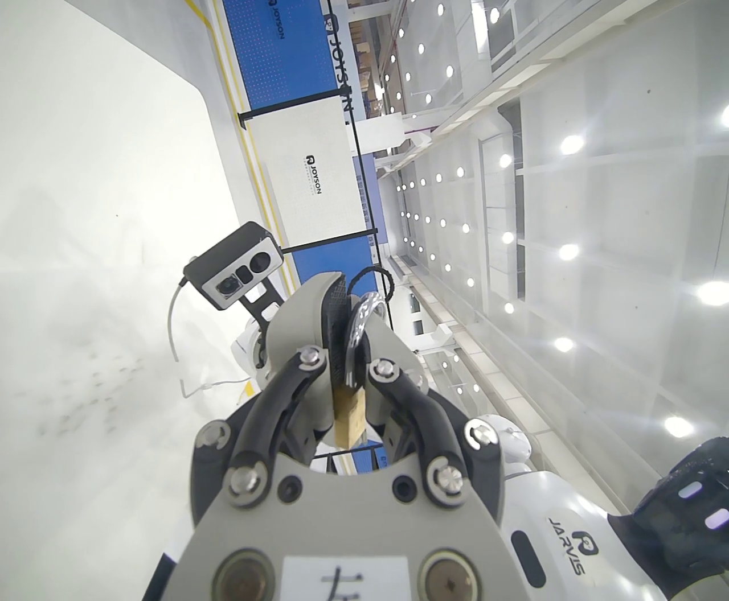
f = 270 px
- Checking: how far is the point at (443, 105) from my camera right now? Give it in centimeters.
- That's 615.1 centimeters.
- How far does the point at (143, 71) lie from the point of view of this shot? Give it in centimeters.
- The point at (143, 71) sits about 36.7 centimeters away.
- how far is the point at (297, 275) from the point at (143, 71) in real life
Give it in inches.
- Around 121.8 inches.
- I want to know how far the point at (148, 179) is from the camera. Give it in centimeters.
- Approximately 36.4 centimeters.
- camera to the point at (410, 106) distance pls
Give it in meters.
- The point at (410, 106) sits about 7.112 meters away.
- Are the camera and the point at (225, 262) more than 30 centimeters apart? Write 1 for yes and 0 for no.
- 0
